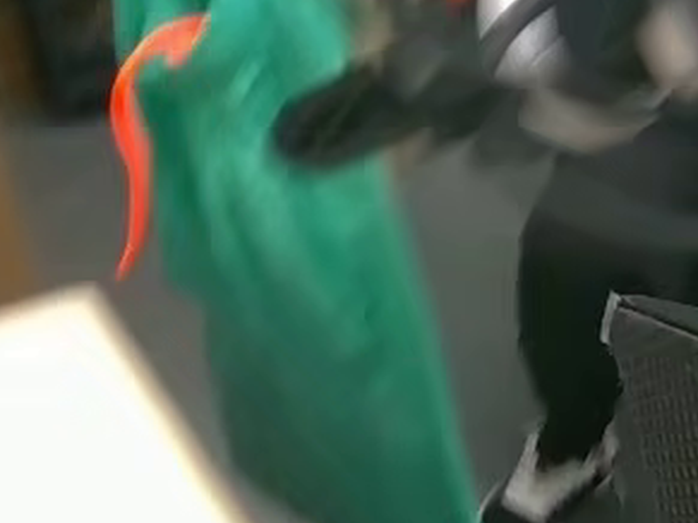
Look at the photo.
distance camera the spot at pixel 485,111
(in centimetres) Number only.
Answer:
27.3
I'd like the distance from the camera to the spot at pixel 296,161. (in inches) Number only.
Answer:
12.3
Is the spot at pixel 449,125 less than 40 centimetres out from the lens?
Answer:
Yes
